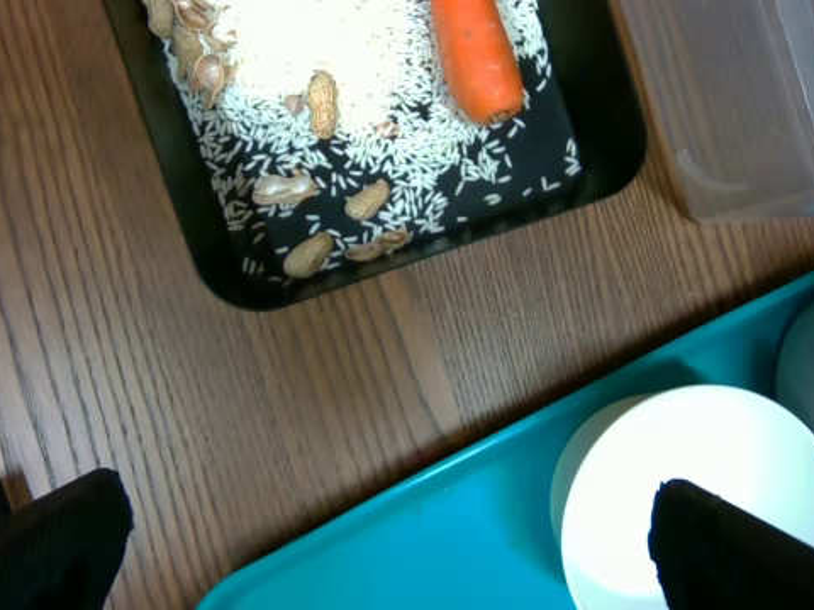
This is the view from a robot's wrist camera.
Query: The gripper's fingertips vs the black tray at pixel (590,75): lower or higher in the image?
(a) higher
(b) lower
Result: (b) lower
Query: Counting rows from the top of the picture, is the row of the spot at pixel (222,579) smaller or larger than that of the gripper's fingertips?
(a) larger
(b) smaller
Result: (a) larger
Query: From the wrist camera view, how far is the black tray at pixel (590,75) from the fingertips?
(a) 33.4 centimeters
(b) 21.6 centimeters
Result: (b) 21.6 centimeters
